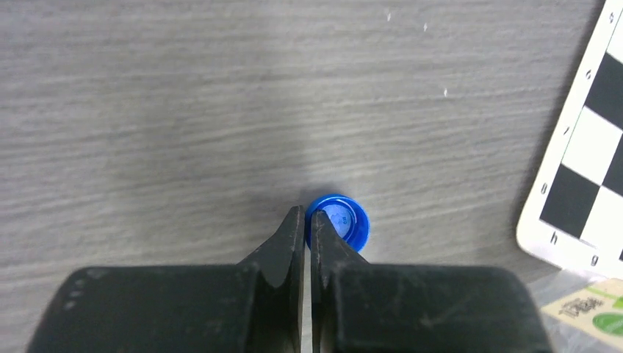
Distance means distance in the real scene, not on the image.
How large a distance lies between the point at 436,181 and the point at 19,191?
0.184 m

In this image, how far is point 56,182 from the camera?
0.126 metres

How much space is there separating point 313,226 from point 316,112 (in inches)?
2.20

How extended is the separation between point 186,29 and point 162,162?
5.7 centimetres

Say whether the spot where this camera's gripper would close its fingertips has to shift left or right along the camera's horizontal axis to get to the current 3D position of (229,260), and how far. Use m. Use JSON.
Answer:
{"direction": "left", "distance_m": 0.034}

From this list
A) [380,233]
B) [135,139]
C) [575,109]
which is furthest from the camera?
[575,109]

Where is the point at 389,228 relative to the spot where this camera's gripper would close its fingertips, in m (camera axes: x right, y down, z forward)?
(0.043, 0.007, 0.011)

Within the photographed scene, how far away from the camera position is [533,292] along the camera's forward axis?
0.178 metres

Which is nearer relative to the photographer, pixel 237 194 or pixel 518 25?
pixel 237 194

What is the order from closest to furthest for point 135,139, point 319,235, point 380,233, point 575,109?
point 319,235 → point 135,139 → point 380,233 → point 575,109

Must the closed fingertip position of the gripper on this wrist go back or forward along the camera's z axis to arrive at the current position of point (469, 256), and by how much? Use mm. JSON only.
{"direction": "forward", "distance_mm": 24}

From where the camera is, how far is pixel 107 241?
131 mm

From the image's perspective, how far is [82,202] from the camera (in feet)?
0.421

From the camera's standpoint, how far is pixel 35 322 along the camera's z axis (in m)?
0.127

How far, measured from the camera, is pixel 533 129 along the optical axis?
0.177 meters

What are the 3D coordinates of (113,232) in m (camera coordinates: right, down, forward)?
(-0.083, 0.023, 0.132)

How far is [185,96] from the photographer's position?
0.441 ft

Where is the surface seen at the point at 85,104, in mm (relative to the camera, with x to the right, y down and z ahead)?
(-91, -29, 126)

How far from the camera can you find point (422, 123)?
0.161 m

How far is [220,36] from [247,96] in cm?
2.7

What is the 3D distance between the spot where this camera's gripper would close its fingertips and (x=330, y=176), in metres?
0.022

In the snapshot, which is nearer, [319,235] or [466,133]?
[319,235]

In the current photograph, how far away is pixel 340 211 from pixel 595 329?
0.126m

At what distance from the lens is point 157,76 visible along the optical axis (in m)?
0.131

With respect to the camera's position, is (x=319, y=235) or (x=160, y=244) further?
(x=160, y=244)

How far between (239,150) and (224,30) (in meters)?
0.052

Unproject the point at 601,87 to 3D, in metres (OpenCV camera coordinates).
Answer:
(0.171, -0.053, 0.186)
